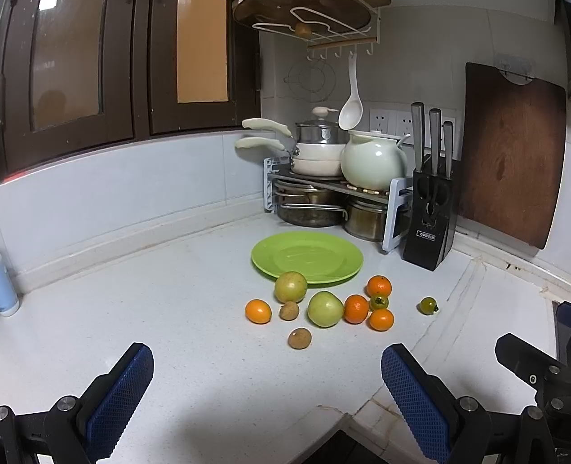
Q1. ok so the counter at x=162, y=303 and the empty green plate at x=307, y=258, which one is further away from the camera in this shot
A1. The empty green plate.

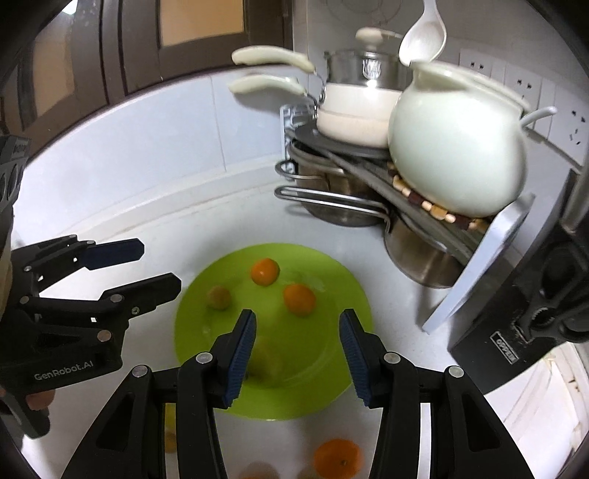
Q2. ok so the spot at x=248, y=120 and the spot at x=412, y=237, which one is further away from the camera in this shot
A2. The spot at x=248, y=120.

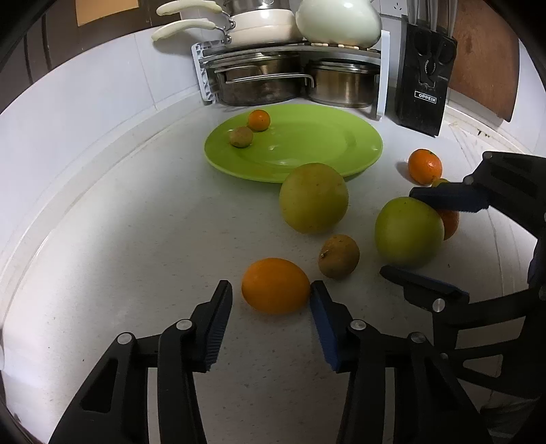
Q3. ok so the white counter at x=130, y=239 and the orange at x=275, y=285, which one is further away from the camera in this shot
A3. The white counter.

